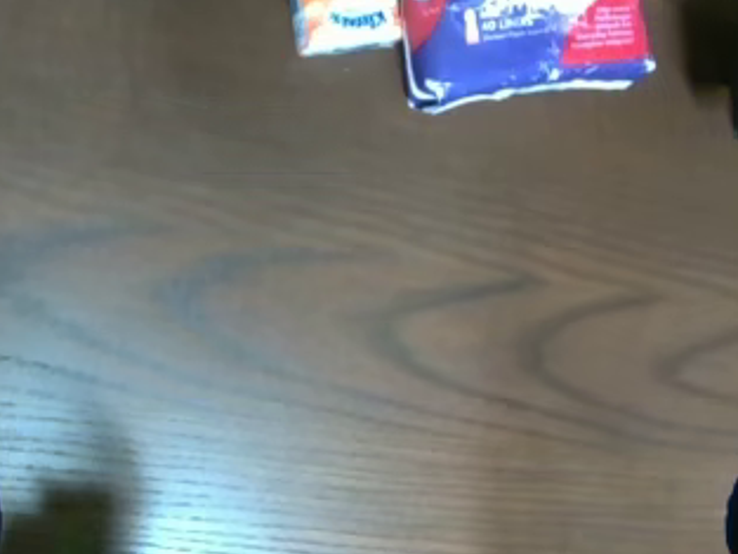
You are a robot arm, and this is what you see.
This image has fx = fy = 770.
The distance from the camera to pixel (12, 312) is 38.5 centimetres.
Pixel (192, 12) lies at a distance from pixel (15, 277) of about 16.3 centimetres.
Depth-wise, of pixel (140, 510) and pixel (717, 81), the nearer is pixel (140, 510).
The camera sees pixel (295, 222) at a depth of 41.8 centimetres.
